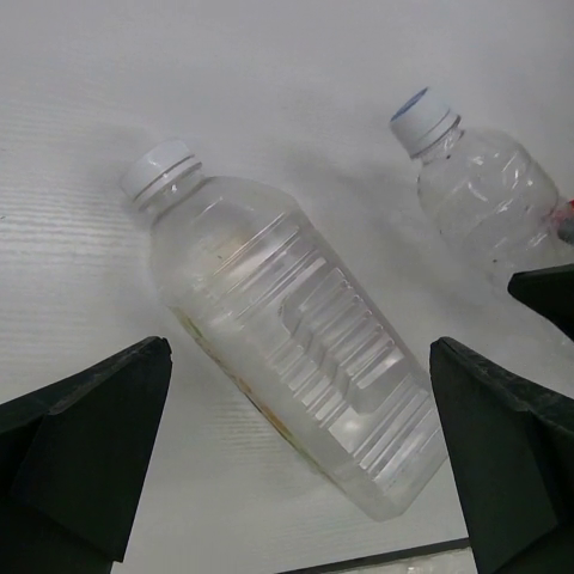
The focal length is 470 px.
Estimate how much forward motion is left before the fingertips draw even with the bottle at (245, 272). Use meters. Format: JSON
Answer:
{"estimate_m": 0.065}
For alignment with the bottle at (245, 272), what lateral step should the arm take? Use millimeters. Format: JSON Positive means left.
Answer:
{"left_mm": 28}
